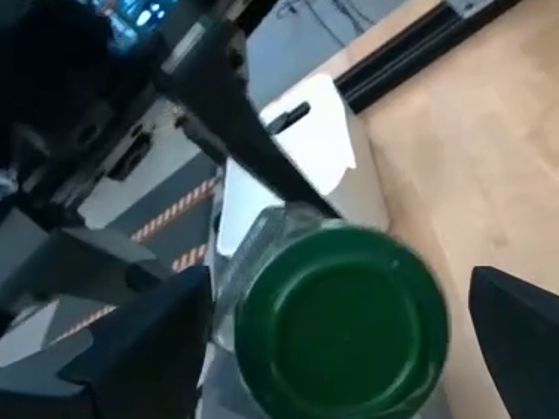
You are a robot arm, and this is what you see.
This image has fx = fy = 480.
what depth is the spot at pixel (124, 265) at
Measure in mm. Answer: 145 mm
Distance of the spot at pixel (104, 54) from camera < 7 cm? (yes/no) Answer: No
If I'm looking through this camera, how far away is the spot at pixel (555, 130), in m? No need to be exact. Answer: 0.36 m
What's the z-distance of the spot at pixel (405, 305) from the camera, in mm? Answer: 90 mm
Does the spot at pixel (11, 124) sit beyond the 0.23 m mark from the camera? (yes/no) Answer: No
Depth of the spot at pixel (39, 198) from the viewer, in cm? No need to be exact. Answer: 15 cm
